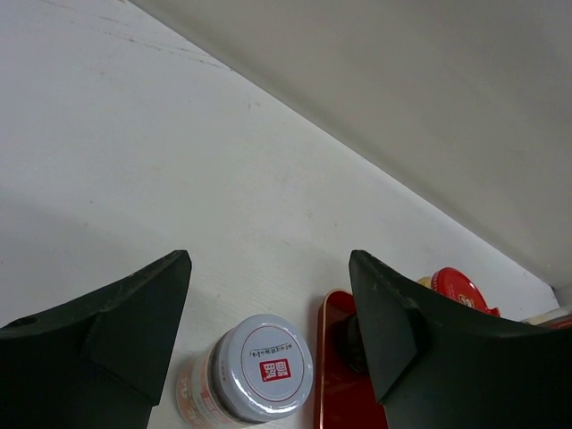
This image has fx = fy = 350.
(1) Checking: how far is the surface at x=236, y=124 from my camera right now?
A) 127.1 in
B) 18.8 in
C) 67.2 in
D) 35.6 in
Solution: B
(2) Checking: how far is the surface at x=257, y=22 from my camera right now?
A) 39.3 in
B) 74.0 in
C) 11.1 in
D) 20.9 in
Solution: D
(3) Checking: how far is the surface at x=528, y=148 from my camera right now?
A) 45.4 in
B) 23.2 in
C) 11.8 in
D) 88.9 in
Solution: B
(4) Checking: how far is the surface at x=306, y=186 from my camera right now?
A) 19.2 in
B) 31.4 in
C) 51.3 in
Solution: A
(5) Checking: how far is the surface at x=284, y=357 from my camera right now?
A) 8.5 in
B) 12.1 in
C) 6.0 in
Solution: A
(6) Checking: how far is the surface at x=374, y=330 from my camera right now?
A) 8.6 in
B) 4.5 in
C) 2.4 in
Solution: B
